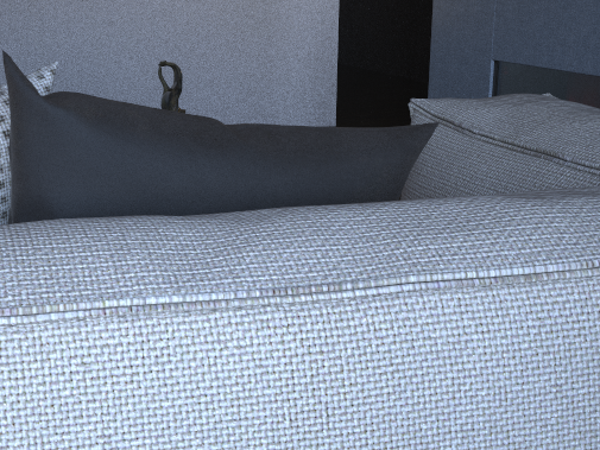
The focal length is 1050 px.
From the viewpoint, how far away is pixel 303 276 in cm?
79

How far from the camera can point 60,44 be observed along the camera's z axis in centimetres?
568

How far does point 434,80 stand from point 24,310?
3438 millimetres

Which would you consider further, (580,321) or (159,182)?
(159,182)

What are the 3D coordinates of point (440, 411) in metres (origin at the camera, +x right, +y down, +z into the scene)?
(0.10, 0.14, 0.79)

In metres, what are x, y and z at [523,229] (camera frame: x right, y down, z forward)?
(0.18, 0.00, 0.87)

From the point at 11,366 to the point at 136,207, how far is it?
322 mm

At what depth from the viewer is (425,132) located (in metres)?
1.16

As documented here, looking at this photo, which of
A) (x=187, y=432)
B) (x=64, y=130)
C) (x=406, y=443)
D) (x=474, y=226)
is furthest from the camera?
(x=64, y=130)

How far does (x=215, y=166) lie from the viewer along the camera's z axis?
3.35ft

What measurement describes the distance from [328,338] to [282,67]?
541 cm

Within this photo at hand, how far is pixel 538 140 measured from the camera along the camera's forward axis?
1.46 m

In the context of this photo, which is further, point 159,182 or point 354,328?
point 159,182

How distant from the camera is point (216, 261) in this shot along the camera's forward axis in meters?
0.80

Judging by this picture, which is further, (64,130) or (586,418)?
(64,130)

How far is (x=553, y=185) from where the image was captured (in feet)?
4.42

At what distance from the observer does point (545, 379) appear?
82 centimetres

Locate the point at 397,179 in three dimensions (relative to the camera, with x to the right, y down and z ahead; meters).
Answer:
(0.10, -0.05, 1.13)

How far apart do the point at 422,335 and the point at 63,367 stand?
0.26 metres

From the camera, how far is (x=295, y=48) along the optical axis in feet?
20.0

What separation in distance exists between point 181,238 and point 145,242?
0.11 feet

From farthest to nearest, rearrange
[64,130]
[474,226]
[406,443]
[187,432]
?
[64,130] → [474,226] → [406,443] → [187,432]

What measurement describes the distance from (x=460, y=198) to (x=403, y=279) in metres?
0.18
